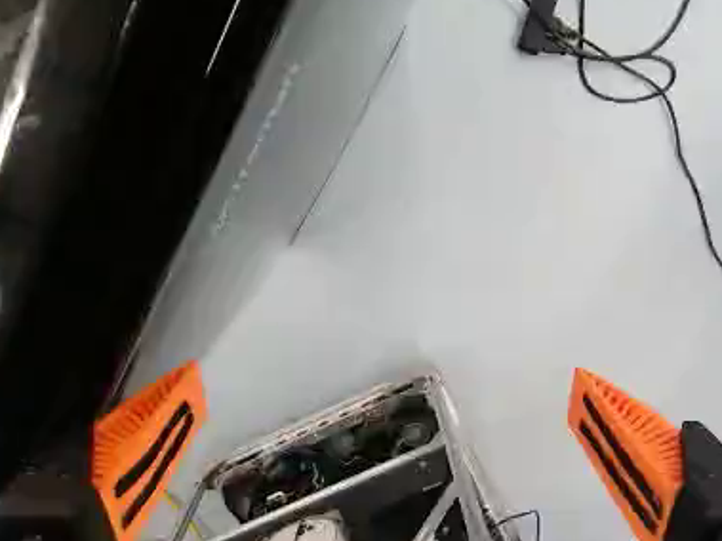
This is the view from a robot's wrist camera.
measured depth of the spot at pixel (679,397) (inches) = 40.8
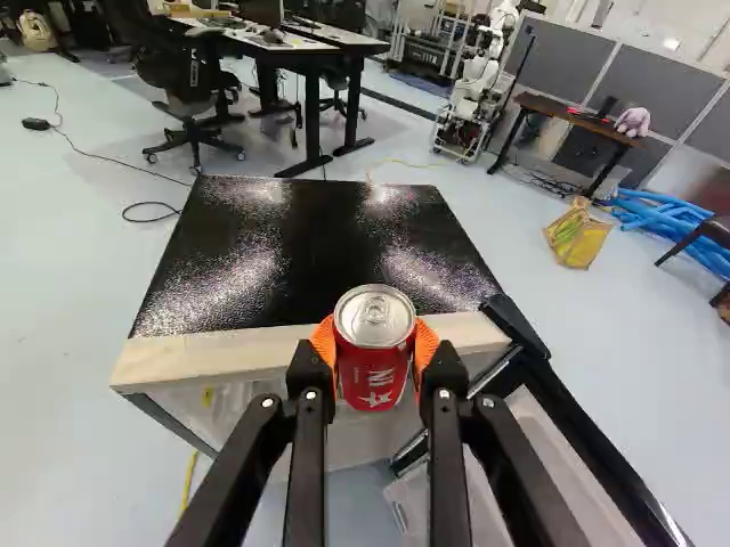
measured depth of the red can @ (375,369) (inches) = 7.2
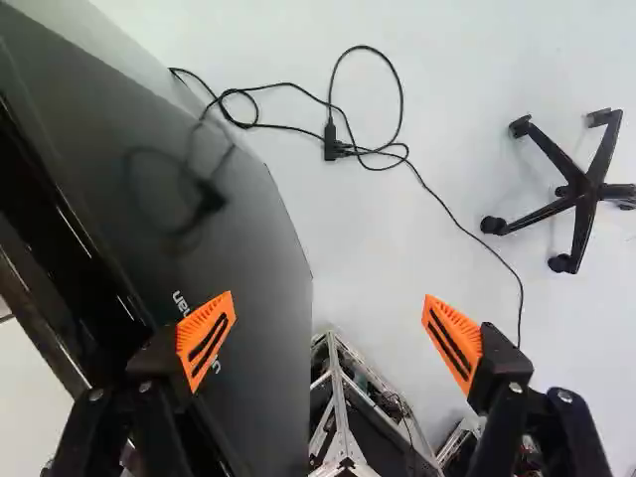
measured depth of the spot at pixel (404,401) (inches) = 41.0
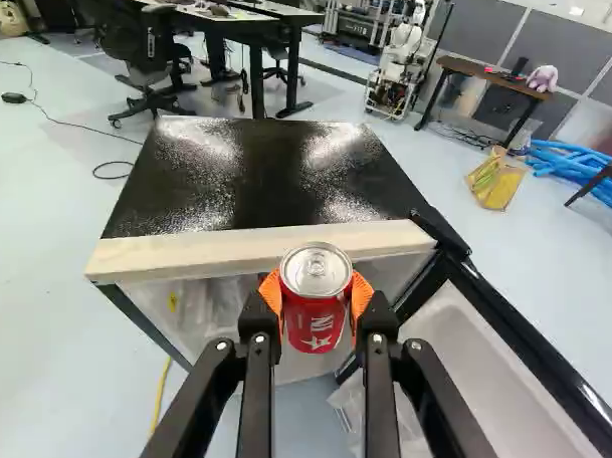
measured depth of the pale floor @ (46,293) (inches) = 38.9
